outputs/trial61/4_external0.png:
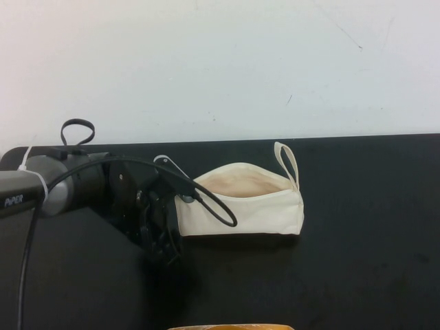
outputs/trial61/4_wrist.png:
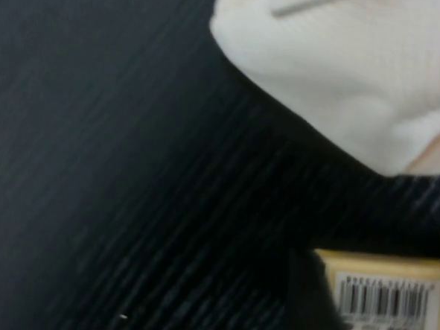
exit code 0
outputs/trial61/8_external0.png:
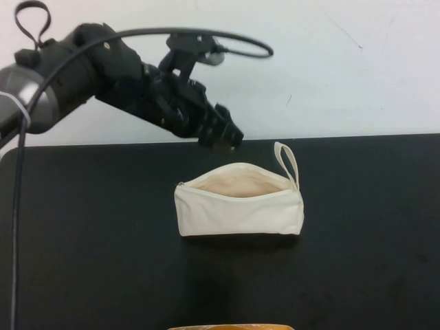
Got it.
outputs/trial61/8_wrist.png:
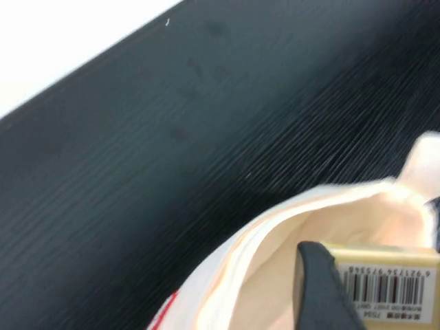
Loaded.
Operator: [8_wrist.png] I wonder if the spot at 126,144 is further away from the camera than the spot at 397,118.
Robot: No
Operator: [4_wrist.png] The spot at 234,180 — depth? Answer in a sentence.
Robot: I'd estimate 136 millimeters.
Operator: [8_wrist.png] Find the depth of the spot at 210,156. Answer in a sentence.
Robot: It's about 323 millimeters away.
